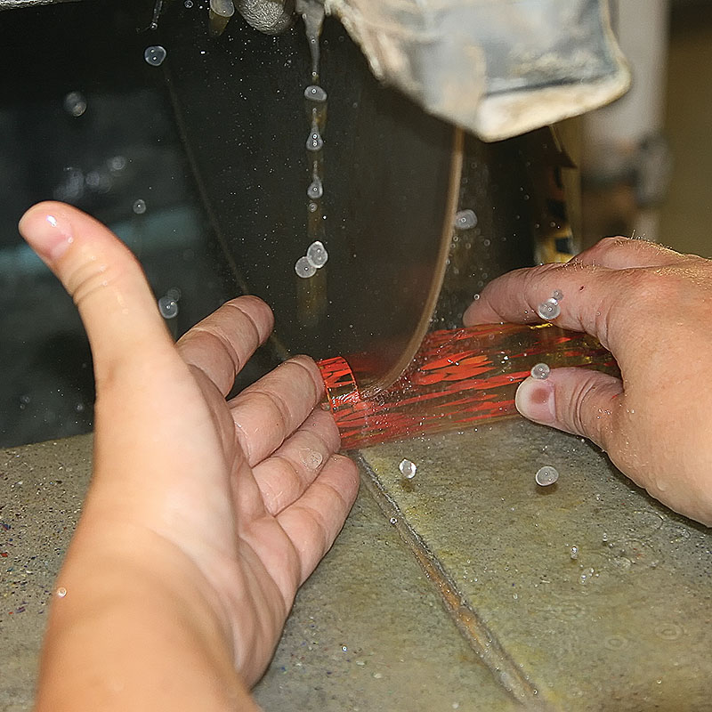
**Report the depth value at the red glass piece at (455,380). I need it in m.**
0.612 m

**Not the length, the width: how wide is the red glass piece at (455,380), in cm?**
4.4 cm

